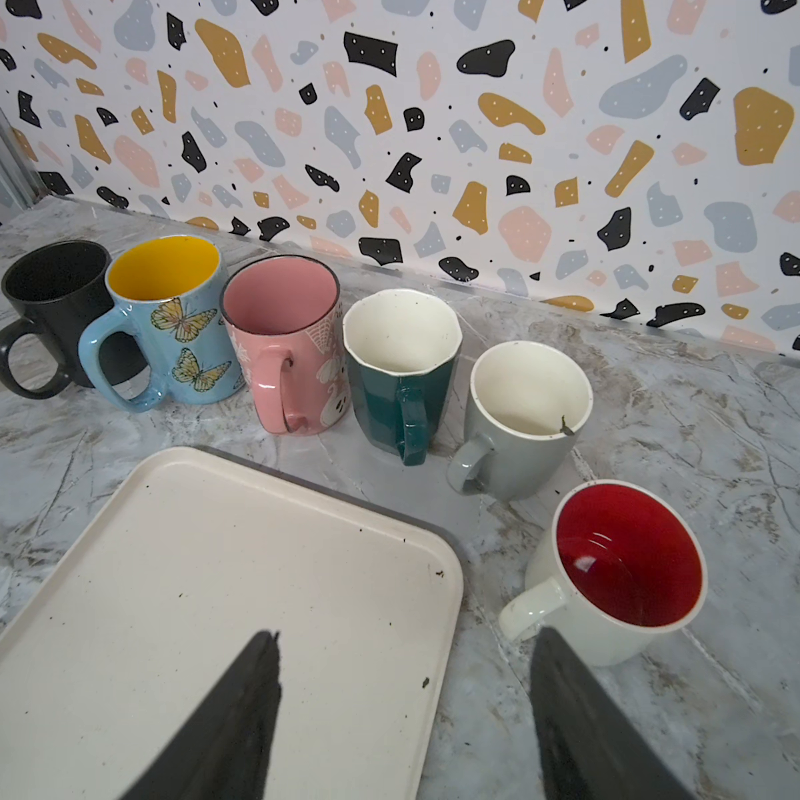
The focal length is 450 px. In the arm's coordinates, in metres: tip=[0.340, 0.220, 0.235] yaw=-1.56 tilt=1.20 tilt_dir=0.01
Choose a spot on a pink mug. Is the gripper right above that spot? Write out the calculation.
Pink mug: at (280, 298)
Spot straight below the gripper: (403, 761)
Gap right in the picture: about -0.099 m
Gap up in the picture: about 0.278 m
Picture right, in the arm's axes = (cos(yaw), sin(yaw)) = (cos(-1.56), sin(-1.56)) = (0.011, -1.000)
Picture up, in the arm's axes = (-sin(yaw), cos(yaw)) = (1.000, 0.011)
Move = gap right * picture right + gap up * picture up = -0.099 * (0.011, -1.000) + 0.278 * (1.000, 0.011) = (0.277, 0.102) m
New position = tip + move = (0.340, 0.220) + (0.277, 0.102) = (0.617, 0.322) m
Length of the move = sqrt(0.277^2 + 0.102^2) = 0.295 m
Lined up (within 0.02 m)? 0.295 >= 0.02, so no
